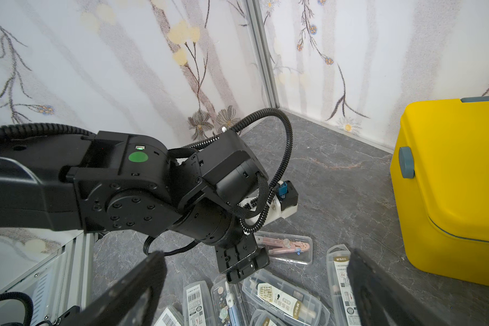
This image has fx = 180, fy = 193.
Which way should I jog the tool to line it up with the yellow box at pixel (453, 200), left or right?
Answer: Should be right.
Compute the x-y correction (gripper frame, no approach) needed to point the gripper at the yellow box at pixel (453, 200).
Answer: It's 0.220 metres to the right and 0.042 metres down.
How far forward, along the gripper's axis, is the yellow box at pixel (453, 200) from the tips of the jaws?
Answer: 0.100 metres in the pointing direction.
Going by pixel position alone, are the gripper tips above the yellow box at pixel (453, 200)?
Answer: No.
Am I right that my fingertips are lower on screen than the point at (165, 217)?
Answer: Yes.
